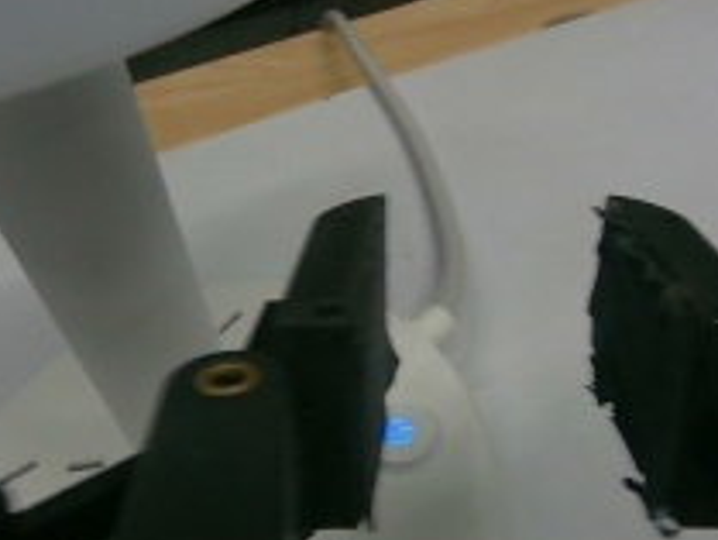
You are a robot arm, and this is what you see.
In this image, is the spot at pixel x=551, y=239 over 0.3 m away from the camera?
no
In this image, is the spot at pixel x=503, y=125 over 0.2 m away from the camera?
yes
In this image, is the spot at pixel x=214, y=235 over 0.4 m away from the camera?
no
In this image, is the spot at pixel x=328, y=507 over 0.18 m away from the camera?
no
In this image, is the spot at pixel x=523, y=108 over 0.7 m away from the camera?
no
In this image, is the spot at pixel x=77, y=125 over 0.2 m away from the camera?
no
